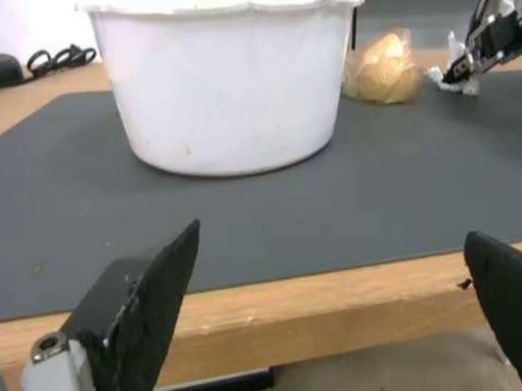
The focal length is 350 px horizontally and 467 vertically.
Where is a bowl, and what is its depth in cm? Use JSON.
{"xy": [223, 77], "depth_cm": 21.7}
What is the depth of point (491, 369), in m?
1.156
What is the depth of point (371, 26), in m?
2.898
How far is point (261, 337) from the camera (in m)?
0.163
